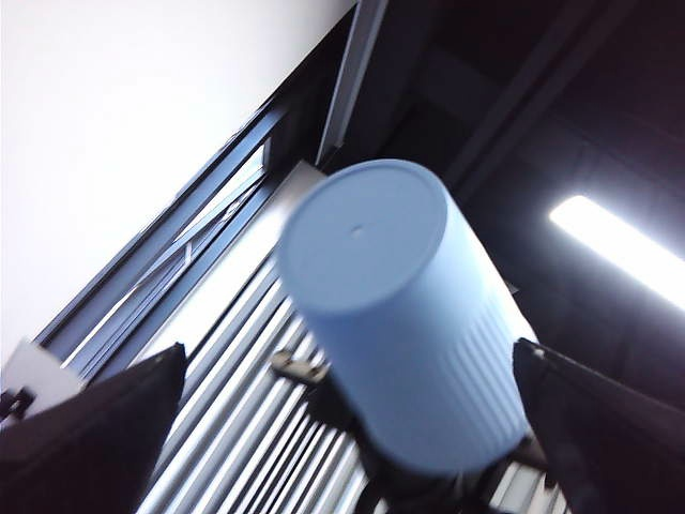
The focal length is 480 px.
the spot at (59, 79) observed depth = 890mm.
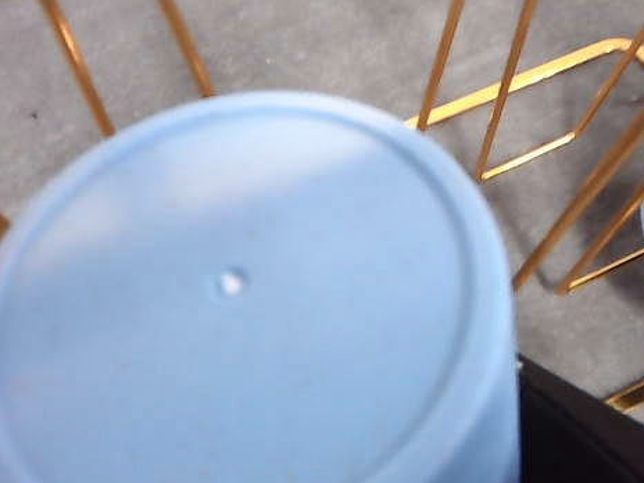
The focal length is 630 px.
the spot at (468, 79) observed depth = 270mm.
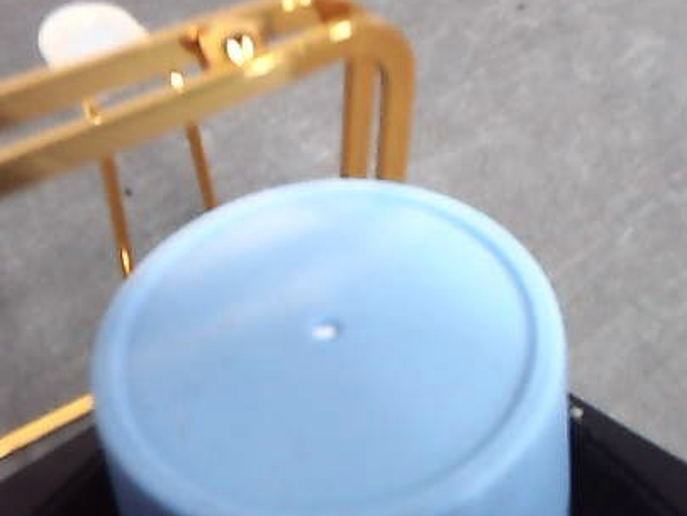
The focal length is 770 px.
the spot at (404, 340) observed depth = 88mm.
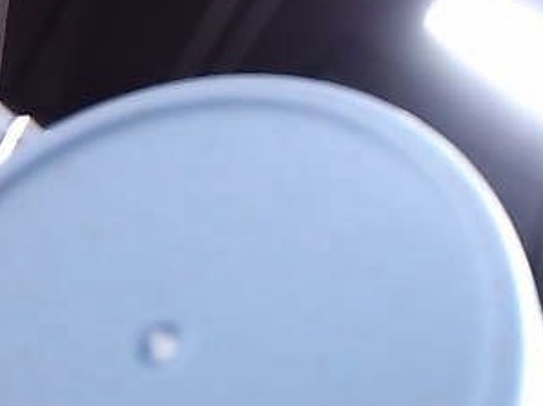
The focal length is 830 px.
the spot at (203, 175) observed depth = 94mm.
